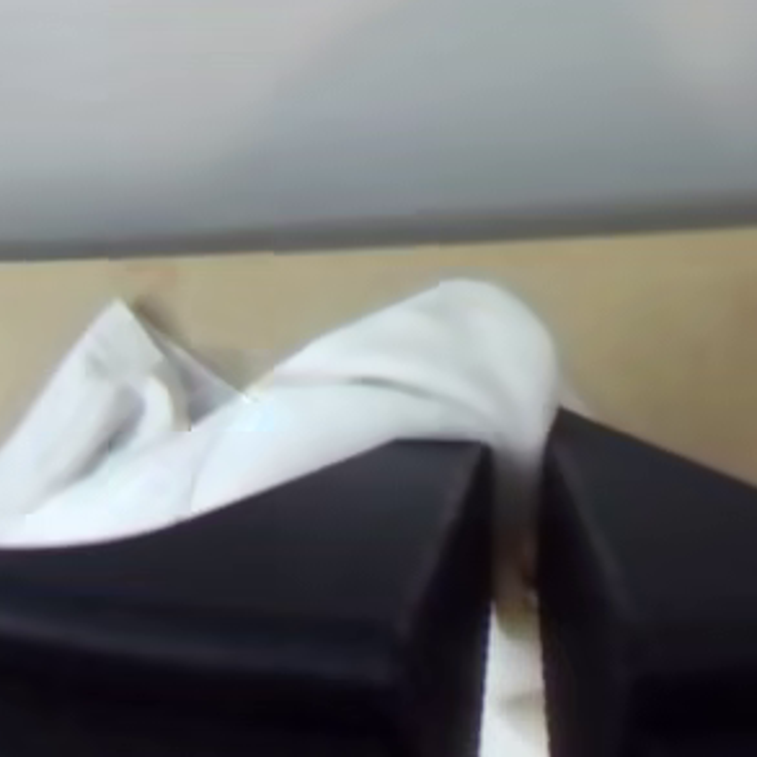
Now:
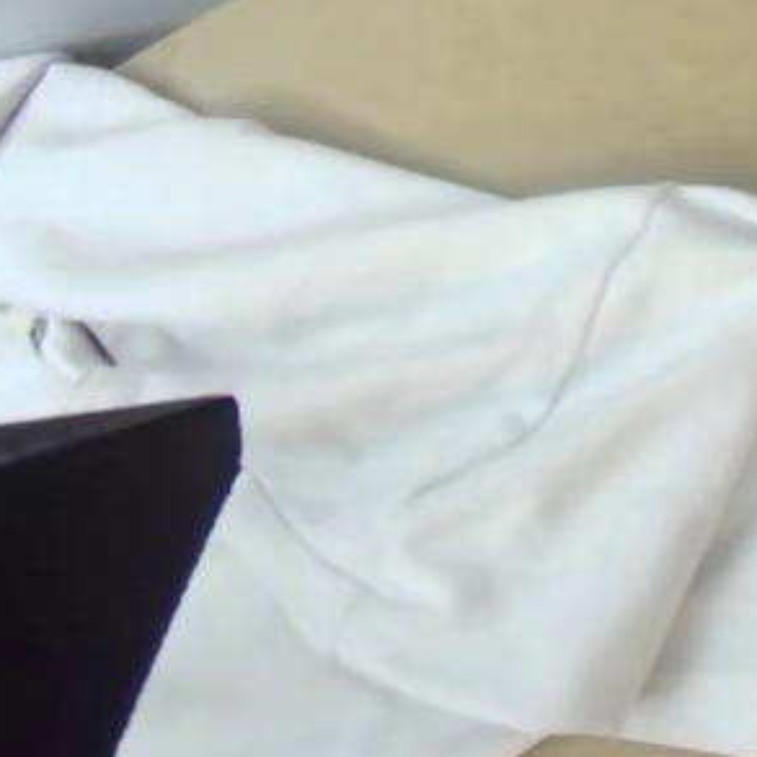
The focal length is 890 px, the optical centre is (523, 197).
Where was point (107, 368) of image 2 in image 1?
hidden
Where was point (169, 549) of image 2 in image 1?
on the gripper
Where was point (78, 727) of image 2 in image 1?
on the gripper
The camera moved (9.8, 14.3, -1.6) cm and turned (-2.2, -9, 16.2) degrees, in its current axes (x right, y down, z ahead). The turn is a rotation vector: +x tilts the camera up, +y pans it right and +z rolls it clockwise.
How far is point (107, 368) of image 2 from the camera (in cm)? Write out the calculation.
Same point in image 1: hidden, so can't triangulate
Estimated depth ≈ 37.3 cm
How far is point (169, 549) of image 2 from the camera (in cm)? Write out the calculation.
Same point in image 1: it moves with the camera, so can't triangulate
Estimated depth ≈ 8.4 cm
